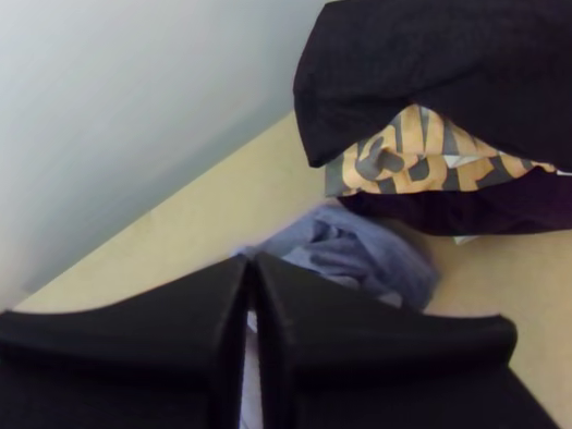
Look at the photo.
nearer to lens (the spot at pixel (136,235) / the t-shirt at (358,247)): The t-shirt at (358,247).
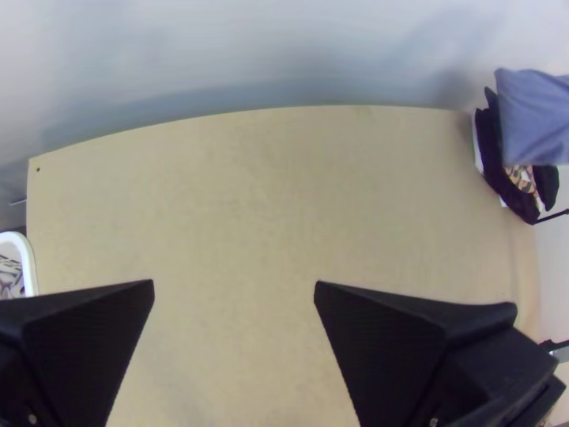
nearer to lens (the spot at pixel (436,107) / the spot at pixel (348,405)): The spot at pixel (348,405).
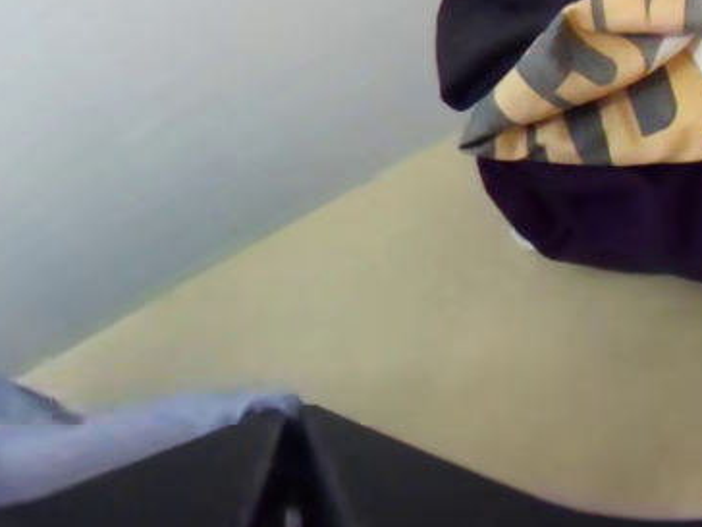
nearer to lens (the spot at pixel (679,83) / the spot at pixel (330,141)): The spot at pixel (679,83).
